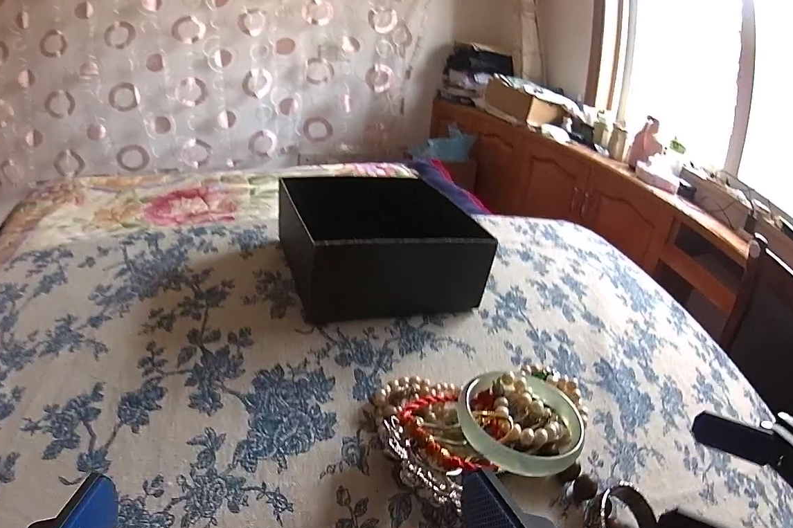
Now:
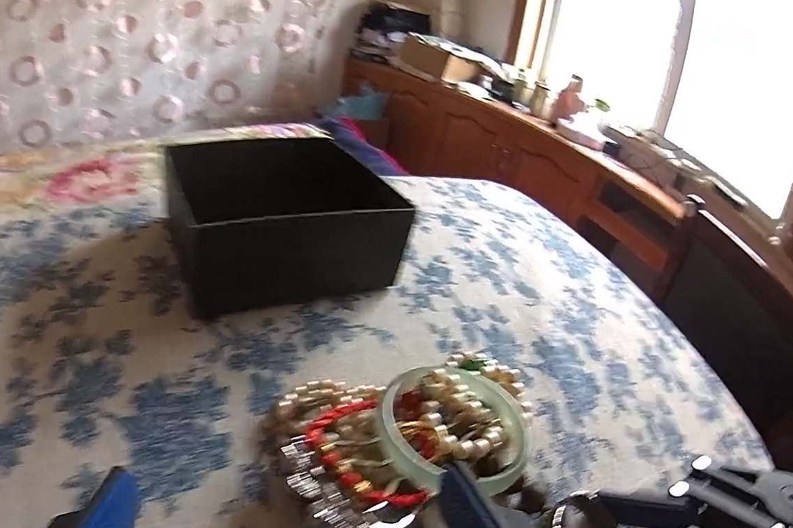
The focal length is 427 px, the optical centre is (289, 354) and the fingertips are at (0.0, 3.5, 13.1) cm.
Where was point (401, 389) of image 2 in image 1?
[478, 387]
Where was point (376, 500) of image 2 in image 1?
[455, 465]
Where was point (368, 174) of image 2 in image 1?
[457, 210]
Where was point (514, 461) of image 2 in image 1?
[570, 450]
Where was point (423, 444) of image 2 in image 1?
[496, 430]
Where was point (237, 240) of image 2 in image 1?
[347, 258]
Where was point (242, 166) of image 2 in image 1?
[346, 198]
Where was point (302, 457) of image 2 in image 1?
[395, 430]
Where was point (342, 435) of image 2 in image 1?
[428, 419]
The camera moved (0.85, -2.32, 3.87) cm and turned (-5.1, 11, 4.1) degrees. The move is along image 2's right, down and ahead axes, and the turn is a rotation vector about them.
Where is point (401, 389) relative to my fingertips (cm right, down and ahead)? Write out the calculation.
In image 1: (478, 387)
Lens distortion: small
Without the rotation = (478, 387) rotated by (5.1, -11, -4.1) degrees = (387, 338)
Disparity in y = 338 − 389 = -51 px
Pixels from centre = 338 − 354 = -16 px
Depth = (focal length × move down − pixels from centre × move ahead) / disparity = (427 × (-2.32) − (-16) × 3.87) / (-51) = (-990.64 − (-61.92)) / (-51) = -928.72 / (-51) = 18.2 cm
Right of the camera = (x − centre x) × depth / focal length = (401 − 289) × 18.2 / 427 = 4.8 cm
Down from the camera = (y − centre y) × depth / focal length = (389 − 354) × 18.2 / 427 = 1.5 cm
Offset = (right, down, depth) − fingertips = (4.8, 1.5, 18.2) − (0.0, 3.5, 13.1) = (4.8, -2.0, 5.1) cm
Between the fingers? no
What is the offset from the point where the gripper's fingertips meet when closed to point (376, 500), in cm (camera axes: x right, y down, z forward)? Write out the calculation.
In image 1: (455, 465)
Lens distortion: significant, but it mostly cancels in the depth
Without the rotation = (455, 465) rotated by (5.1, -11, -4.1) degrees = (370, 412)
Disparity in y = 412 − 500 = -88 px
Pixels from centre = 412 − 354 = 58 px
Depth = (focal length × move down − pixels from centre × move ahead) / disparity = (427 × (-2.32) − 58 × 3.87) / (-88) = (-990.64 − 224.46) / (-88) = -1215.1 / (-88) = 13.8 cm
Right of the camera ≈ 3.0 cm
Down from the camera ≈ 5.0 cm
Offset = (right, down, depth) − fingertips = (3.0, 5.0, 13.8) − (0.0, 3.5, 13.1) = (3.0, 1.5, 0.7) cm
Between the fingers? maybe
